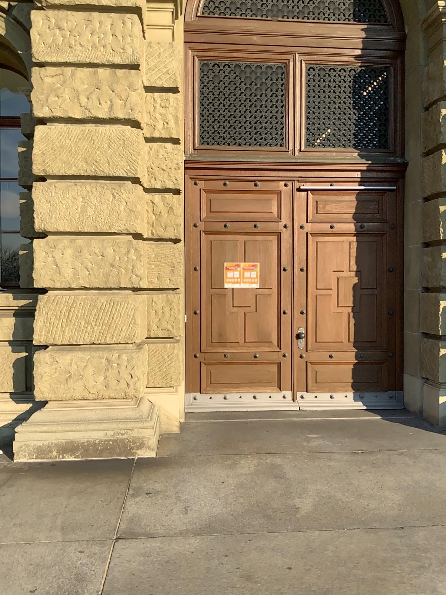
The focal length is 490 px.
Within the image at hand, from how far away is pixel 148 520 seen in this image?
3146 mm

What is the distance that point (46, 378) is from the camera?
176 inches

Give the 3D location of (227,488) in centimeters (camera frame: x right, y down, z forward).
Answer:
(4, 145, 362)

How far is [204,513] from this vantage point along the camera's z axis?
323cm

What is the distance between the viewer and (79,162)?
4449mm

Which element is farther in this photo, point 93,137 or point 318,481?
point 93,137

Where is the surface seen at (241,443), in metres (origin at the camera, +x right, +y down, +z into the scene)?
(0.19, 1.45, 4.69)

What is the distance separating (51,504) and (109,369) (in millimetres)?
1357

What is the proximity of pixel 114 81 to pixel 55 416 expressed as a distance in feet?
10.0

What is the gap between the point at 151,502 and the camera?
3404 mm

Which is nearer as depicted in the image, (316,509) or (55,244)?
(316,509)

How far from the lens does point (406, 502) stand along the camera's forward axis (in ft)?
11.3

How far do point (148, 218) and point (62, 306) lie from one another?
1.16 meters

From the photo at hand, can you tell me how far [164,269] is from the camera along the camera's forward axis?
4.89 meters

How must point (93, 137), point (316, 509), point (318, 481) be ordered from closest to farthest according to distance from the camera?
1. point (316, 509)
2. point (318, 481)
3. point (93, 137)

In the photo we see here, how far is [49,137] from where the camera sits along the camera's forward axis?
14.6ft

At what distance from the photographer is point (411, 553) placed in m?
2.81

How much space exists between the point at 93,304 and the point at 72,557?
223cm

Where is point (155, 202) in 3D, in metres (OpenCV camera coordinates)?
(-0.66, -0.89, 4.93)

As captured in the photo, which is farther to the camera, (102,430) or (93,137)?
(93,137)

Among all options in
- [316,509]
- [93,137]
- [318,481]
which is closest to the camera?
[316,509]

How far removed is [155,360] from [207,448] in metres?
0.96

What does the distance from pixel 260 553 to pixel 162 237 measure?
3.07m
